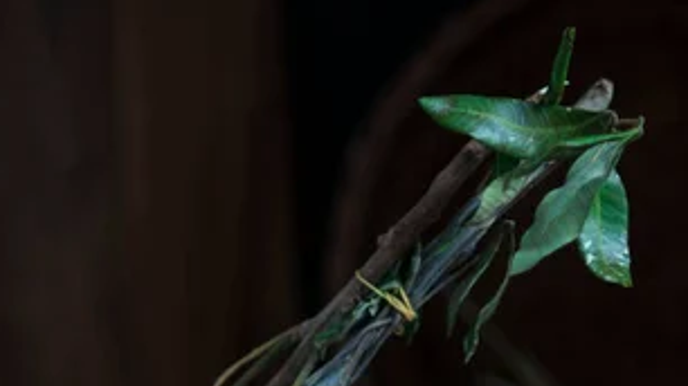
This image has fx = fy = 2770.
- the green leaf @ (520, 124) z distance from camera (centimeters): 81
